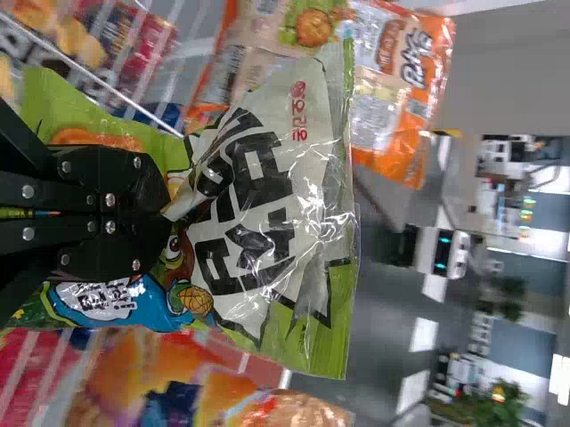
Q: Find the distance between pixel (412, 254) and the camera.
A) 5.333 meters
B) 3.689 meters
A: B
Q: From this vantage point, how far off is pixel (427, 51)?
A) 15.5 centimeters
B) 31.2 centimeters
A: B
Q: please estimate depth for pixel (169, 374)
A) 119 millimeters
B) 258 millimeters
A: B
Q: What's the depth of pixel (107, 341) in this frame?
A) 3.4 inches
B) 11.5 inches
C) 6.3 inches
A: B
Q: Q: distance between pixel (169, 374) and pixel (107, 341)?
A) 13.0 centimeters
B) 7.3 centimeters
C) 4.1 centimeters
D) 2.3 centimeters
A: B
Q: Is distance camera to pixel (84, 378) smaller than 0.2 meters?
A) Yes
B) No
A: B
